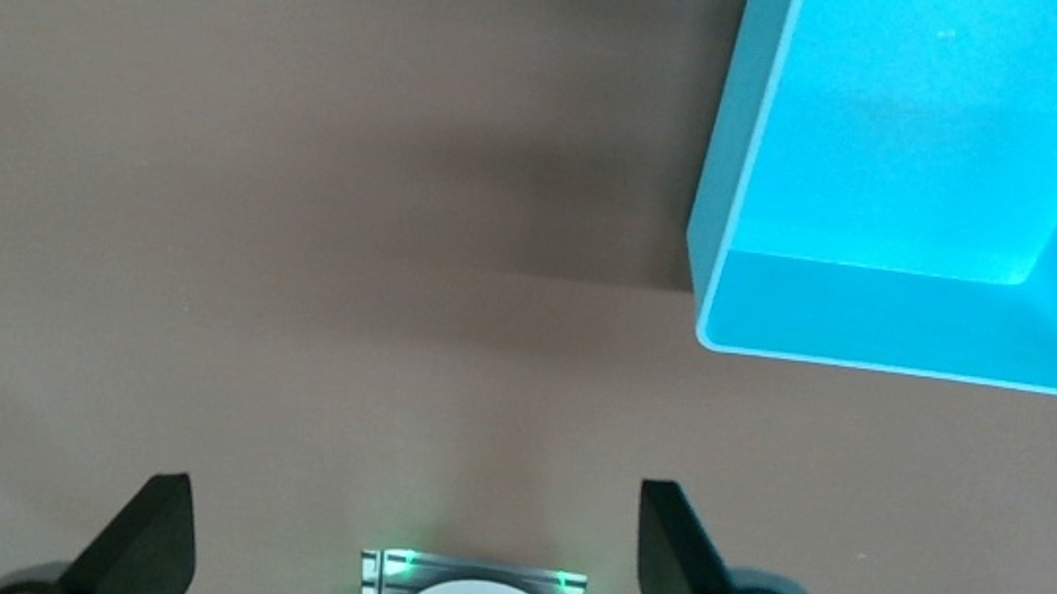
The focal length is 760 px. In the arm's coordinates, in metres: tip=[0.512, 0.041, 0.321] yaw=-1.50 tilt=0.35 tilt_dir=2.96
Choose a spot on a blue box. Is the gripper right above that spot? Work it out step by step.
Blue box: at (893, 218)
Where the gripper would land: (498, 84)
Error right in the image ≈ 0.248 m
Error up in the image ≈ -0.081 m
Image right, in the arm's axes = (cos(yaw), sin(yaw)) = (cos(-1.50), sin(-1.50)) = (0.071, -0.997)
Image up, in the arm's axes = (-sin(yaw), cos(yaw)) = (0.997, 0.071)
Move = error right × image right + error up × image up = 0.248 × (0.071, -0.997) + (-0.081) × (0.997, 0.071) = (-0.063, -0.253) m
Target = tip + move = (0.512, 0.041) + (-0.063, -0.253) = (0.449, -0.212) m
Length of the move = √((-0.063)² + (-0.253)²) = 0.261 m
Lined up (within 0.02 m)? 0.261 ≥ 0.02, so no
